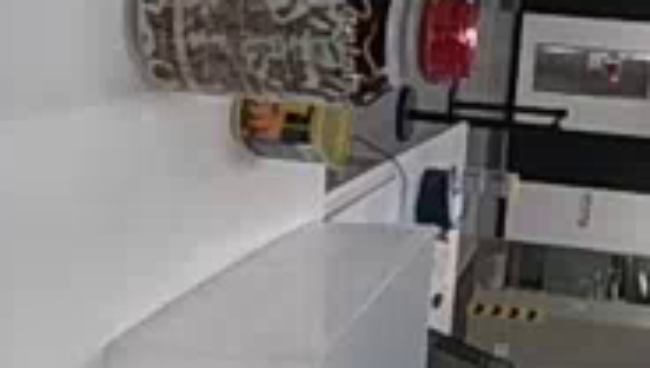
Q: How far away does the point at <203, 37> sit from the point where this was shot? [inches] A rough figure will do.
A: It's roughly 12 in from the lens.
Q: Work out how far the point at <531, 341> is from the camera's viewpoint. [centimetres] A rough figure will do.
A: Looks like 785 cm.
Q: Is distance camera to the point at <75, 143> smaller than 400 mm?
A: yes
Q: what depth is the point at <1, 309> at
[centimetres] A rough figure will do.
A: 29 cm, roughly.
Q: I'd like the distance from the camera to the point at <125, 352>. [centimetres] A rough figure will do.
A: I'd say 35 cm.
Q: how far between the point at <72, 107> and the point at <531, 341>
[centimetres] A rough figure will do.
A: Somewhere around 805 cm.
